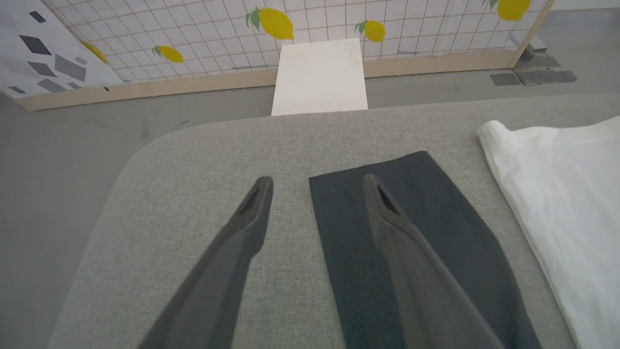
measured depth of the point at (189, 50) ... 71.2 cm
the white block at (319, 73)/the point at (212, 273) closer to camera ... the point at (212, 273)
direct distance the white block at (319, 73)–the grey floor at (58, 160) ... 96.4 cm
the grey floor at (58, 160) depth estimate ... 80.6 cm
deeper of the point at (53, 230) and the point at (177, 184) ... the point at (53, 230)
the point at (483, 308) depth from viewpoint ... 14.4 cm
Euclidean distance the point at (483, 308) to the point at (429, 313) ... 12.1 cm
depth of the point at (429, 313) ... 6.4 cm
